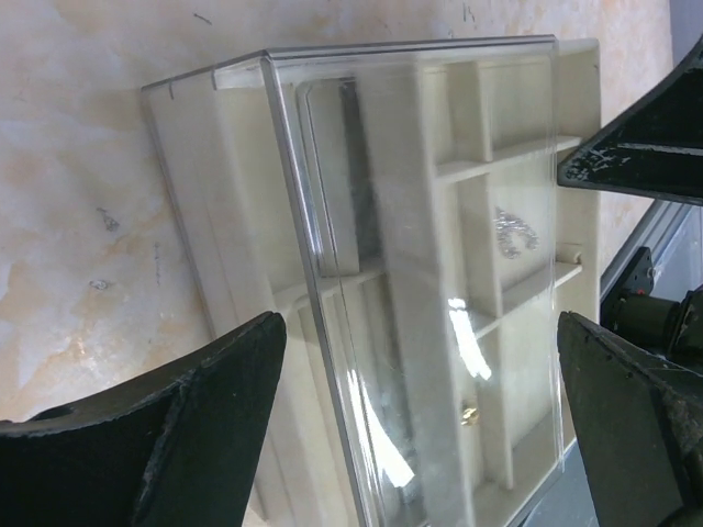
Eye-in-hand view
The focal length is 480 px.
depth to the beige compartmented tray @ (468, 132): 194 mm
the beige compartmented tray lateral offset from the fingertips: 20 mm to the right
